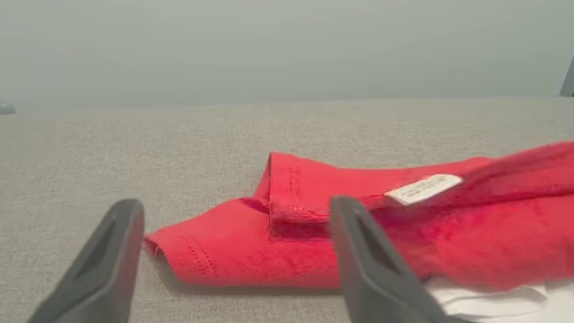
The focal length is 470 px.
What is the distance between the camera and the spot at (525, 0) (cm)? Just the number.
78.7
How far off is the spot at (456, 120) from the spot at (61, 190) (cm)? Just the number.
33.6
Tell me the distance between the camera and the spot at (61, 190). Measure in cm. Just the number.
31.3
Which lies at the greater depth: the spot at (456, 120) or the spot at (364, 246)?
spot at (456, 120)
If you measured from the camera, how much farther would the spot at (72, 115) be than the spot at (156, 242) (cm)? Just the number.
19.2
